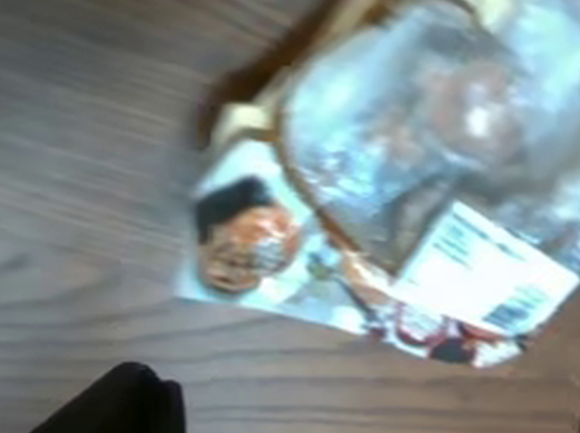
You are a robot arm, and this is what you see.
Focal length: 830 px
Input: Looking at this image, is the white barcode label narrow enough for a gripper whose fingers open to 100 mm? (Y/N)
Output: Y
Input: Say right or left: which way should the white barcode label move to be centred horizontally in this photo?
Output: Left
